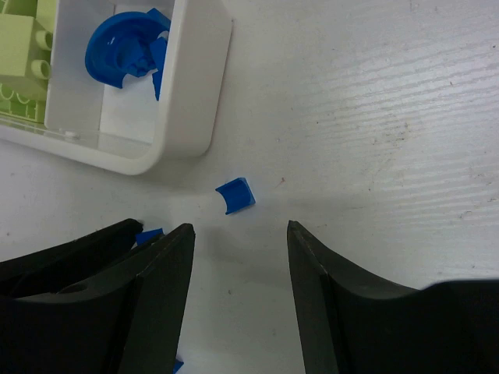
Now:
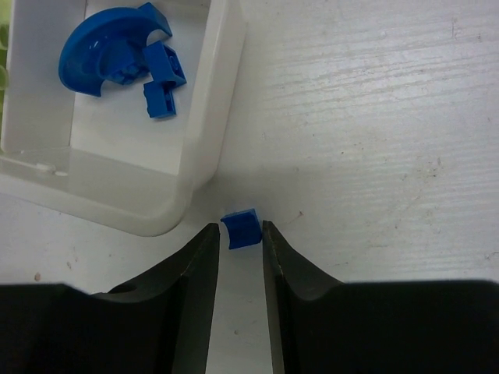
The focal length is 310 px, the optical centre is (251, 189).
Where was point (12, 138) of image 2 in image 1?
[53, 117]
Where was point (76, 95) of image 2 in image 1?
[105, 88]
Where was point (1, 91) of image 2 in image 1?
[45, 80]
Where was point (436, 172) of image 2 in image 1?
[404, 135]
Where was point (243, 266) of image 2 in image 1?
[235, 229]
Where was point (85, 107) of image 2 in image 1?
[111, 98]
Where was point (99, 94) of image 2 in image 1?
[121, 86]
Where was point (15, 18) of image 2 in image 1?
[57, 24]
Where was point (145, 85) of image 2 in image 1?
[153, 75]
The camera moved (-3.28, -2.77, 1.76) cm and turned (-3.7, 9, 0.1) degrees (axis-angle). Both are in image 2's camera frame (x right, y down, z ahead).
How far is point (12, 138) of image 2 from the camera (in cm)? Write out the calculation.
In image 1: (53, 117)
Lens distortion: small
Without the rotation = (53, 117) rotated by (3.7, -9, -0.1) degrees = (-29, 85)
Parallax in y = 85 - 138 = -53 px
Pixels from centre = 85 - 189 = -104 px
Depth = (focal length · move down - pixels from centre · move ahead) / parallax = (310 · (-2.77) - (-104) · 1.76) / (-53) = (-858.7 - (-183.04)) / (-53) = -675.66 / (-53) = 12.7 cm
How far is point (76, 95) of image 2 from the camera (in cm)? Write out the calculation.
In image 1: (105, 88)
Lens distortion: small
Without the rotation = (105, 88) rotated by (3.7, -9, -0.1) degrees = (35, 55)
Parallax in x = 35 - 76 = -41 px
Pixels from centre = 35 - 251 = -216 px
Depth = (focal length · move right - pixels from centre · move ahead) / parallax = (310 · (-3.28) - (-216) · 1.76) / (-41) = (-1016.8 - (-380.16)) / (-41) = -636.64 / (-41) = 15.5 cm
